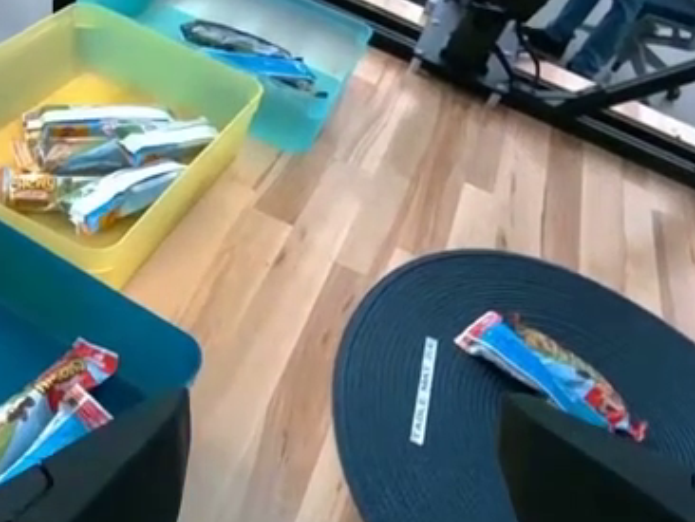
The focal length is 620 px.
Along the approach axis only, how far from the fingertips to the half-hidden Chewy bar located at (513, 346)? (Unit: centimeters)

Around 34.0 cm

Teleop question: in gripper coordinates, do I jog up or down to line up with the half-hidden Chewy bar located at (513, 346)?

Down

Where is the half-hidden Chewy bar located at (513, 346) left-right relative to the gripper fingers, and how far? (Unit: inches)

6.0 in right

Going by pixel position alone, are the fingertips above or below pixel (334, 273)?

Below

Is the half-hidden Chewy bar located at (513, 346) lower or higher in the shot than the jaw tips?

Higher

